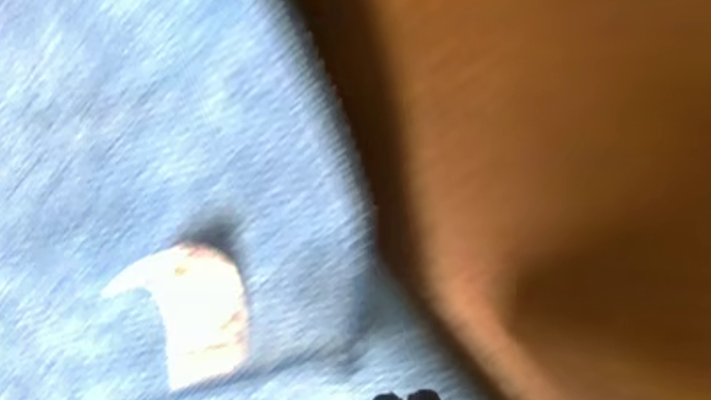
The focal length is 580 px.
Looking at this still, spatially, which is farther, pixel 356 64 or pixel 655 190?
pixel 356 64

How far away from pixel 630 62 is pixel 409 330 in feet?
0.237

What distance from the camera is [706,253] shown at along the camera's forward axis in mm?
106

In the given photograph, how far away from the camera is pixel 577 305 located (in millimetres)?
115

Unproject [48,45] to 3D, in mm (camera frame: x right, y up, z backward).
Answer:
(-79, 40, -155)

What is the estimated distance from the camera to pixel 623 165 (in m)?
0.112

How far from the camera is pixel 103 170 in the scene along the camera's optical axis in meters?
0.152

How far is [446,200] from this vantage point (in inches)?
4.95

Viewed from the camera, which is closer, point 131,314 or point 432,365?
point 432,365

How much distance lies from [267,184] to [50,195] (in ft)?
0.213

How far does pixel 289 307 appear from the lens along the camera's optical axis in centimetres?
13.4

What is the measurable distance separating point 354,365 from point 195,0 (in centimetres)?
9.1

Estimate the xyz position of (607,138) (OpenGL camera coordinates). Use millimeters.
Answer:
(51, 12, -113)

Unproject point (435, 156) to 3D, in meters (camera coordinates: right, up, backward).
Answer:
(0.018, 0.009, -0.126)

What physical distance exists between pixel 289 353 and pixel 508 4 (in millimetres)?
92

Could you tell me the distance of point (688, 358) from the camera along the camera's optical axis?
4.23 inches

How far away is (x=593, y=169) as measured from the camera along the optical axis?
0.374 ft

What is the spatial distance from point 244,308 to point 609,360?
83mm

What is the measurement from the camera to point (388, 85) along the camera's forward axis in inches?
5.13

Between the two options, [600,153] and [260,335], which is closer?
[600,153]
